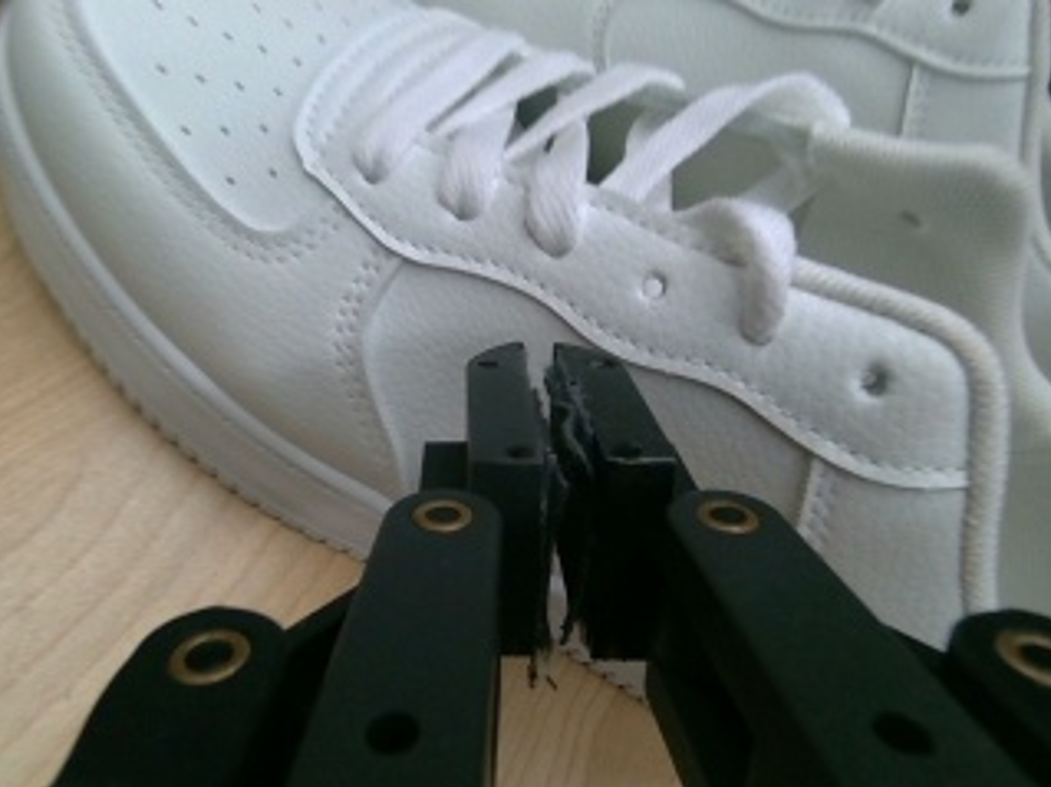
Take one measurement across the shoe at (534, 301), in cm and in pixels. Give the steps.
True span ≈ 17.1 cm
Edge pixels: (14, 220), (1000, 375)
Span in the image = √((1000 - 14)² + (375 - 220)²) = 998 px
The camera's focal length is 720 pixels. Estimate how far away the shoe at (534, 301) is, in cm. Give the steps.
Distance from the camera = focal length × true span / span in the image = 720 × 17.1 / 998 = 12.3 cm
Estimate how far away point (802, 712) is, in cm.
5.1
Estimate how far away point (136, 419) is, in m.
0.153
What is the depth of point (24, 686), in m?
0.126
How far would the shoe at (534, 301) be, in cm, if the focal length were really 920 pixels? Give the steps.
Distance from the camera = focal length × true span / span in the image = 920 × 17.1 / 998 = 15.8 cm
